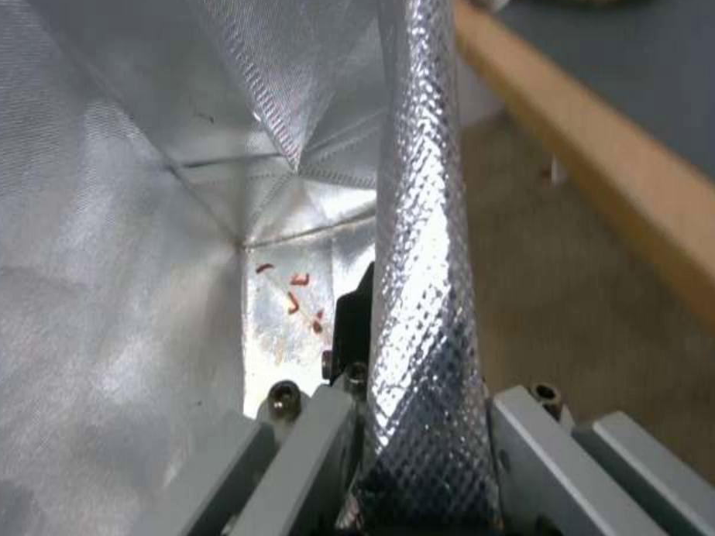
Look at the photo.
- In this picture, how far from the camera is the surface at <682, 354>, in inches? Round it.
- 35 in
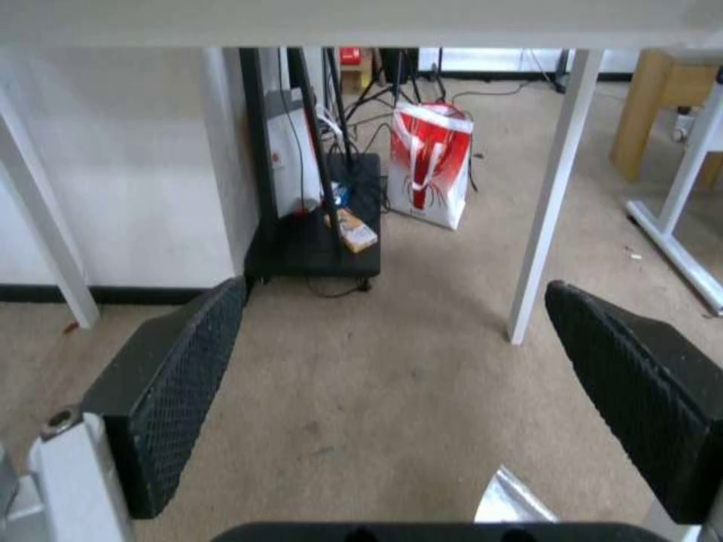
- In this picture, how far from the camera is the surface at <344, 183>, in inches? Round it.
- 56 in
